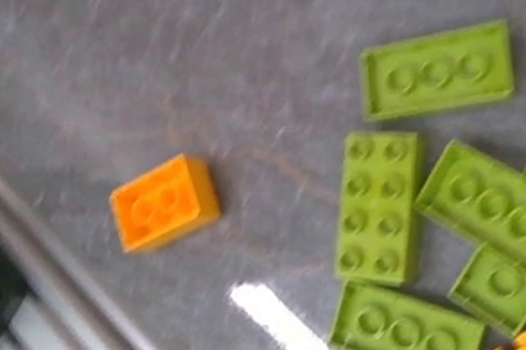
Which direction, right or left, is a sideways-moving arm going if it passes over the green brick near (417, 338) before the orange brick near (171, 201)?
Left
Which word wrongly describes where the green brick near (417, 338) is relative to the orange brick near (171, 201), right or left?
Left
Trimming the image from the bottom edge upward, which of the green brick near (417, 338) or the orange brick near (171, 201) stays visible longer?
The orange brick
